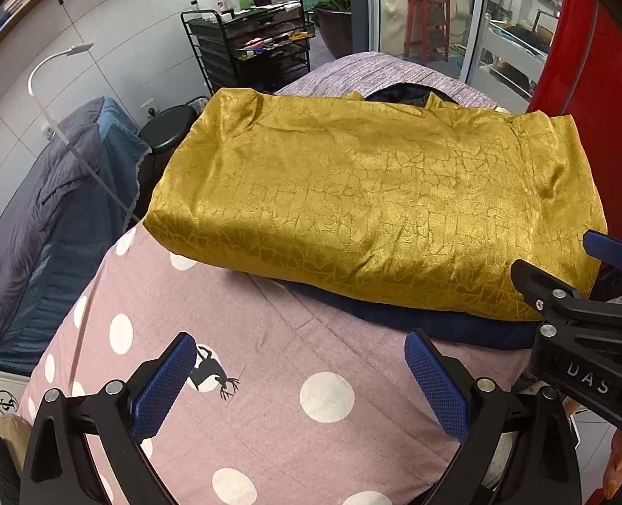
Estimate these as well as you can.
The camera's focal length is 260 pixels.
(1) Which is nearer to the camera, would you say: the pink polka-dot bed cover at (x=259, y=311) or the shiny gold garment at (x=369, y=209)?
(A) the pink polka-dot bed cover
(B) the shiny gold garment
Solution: B
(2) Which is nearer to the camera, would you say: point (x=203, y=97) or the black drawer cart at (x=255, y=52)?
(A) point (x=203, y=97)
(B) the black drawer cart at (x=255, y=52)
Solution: B
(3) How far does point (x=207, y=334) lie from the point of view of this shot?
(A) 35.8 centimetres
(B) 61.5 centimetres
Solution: A
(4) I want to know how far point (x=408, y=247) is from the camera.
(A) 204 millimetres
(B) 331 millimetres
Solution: A
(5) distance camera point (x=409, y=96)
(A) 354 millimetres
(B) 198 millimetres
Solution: A
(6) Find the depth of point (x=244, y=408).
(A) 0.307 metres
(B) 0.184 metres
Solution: A
